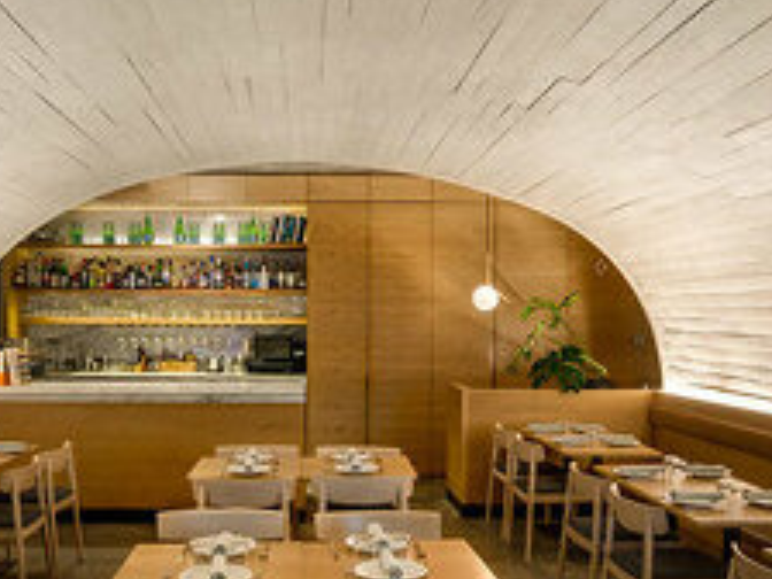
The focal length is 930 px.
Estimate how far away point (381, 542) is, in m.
3.668
